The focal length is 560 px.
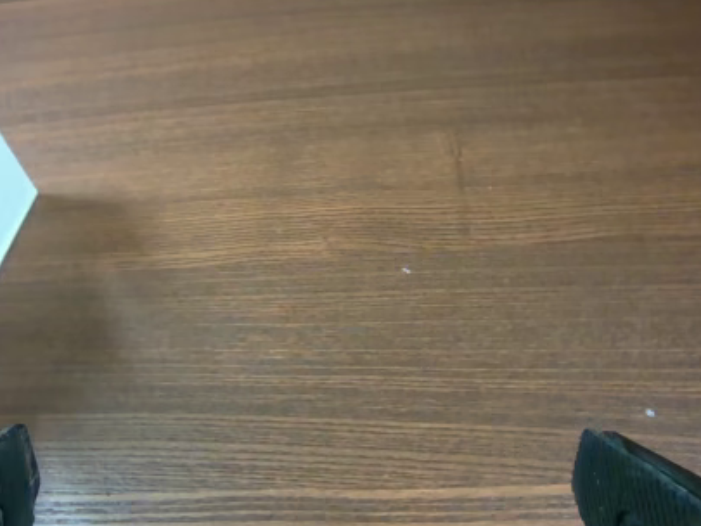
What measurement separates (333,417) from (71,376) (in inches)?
4.96

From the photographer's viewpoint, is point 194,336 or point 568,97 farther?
point 568,97

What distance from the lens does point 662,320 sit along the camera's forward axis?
25.6 centimetres

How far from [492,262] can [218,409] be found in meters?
0.149

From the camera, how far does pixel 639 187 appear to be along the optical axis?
1.021 feet

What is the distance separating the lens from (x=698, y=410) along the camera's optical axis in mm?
229

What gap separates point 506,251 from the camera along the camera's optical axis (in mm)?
289

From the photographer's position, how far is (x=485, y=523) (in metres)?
0.207

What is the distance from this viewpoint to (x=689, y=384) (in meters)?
0.236

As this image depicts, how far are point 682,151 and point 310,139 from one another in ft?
0.717

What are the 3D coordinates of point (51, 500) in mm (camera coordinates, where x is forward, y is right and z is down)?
(221, -121, 96)

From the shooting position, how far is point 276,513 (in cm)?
21.3

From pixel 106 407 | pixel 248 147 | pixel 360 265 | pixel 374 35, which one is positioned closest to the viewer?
pixel 106 407

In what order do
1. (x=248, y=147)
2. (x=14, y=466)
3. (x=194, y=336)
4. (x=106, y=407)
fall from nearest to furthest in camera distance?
(x=14, y=466)
(x=106, y=407)
(x=194, y=336)
(x=248, y=147)

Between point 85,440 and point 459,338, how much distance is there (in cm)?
17.0

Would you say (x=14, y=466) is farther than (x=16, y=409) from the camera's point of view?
No

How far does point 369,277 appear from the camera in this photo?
284 millimetres

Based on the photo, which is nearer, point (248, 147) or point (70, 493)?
point (70, 493)

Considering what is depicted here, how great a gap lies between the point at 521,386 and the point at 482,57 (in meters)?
0.262

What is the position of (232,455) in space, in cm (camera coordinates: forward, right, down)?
(22.9, -4.8, 7.9)

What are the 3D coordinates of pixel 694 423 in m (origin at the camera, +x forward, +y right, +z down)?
(0.226, 0.134, 0.062)

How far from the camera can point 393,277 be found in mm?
283

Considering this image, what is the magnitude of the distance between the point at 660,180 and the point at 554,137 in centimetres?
6.3
